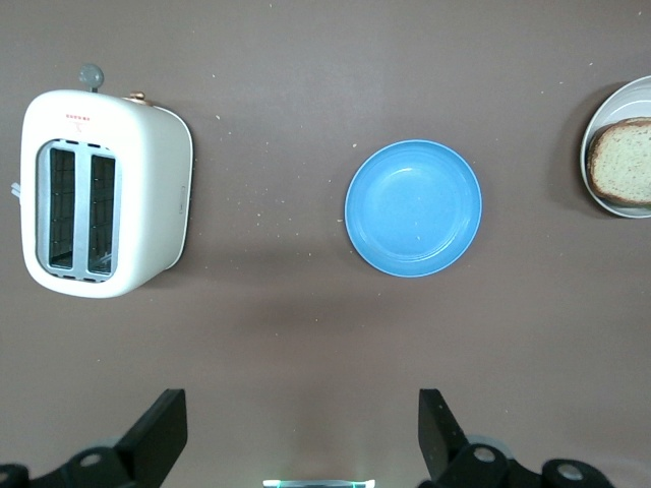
**Question:** For alignment with the white toaster at pixel (107, 160), what lateral step should the arm take? Round it.
**Answer:** 24 cm to the left

**Question:** Say the depth of the white toaster at pixel (107, 160). Round it.
**Answer:** 44 cm

